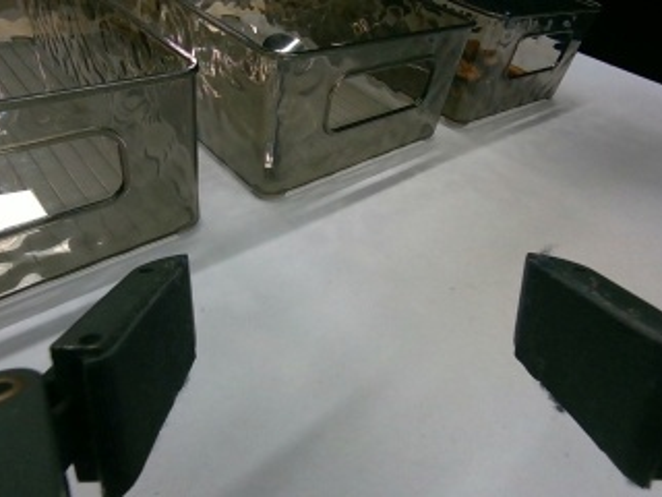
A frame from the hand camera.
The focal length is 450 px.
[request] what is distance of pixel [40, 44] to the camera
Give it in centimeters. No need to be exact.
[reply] 32 cm.
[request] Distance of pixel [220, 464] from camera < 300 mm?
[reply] Yep.
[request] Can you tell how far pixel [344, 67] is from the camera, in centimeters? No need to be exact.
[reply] The depth is 21 cm.
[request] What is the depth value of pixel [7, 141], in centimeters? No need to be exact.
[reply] The camera is 13 cm from pixel [7, 141].
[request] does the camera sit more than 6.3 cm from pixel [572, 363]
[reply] Yep.
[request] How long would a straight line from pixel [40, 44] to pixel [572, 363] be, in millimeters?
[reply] Looks like 393 mm.
